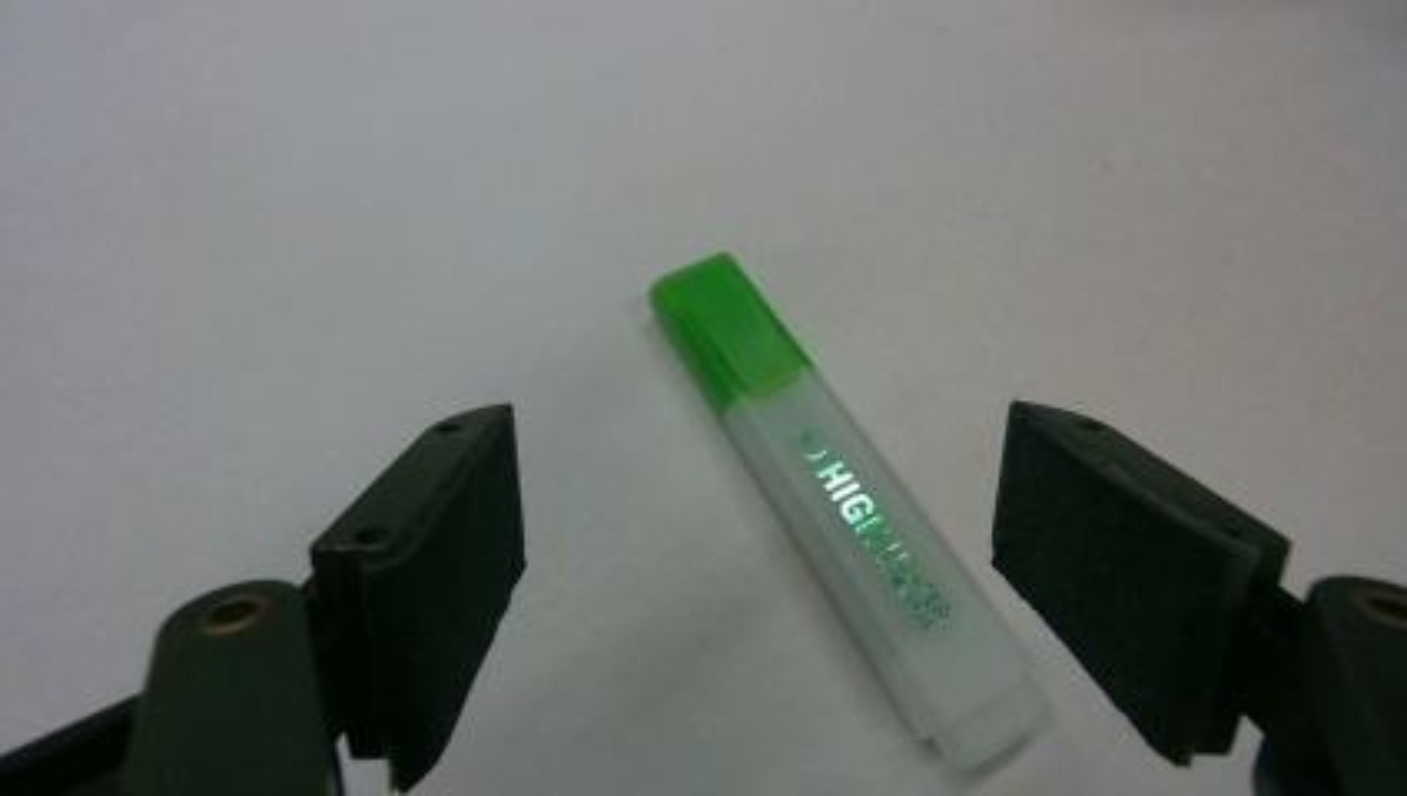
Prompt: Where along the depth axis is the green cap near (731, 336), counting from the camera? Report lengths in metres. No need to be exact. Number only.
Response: 0.18

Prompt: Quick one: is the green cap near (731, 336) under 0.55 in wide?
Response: no

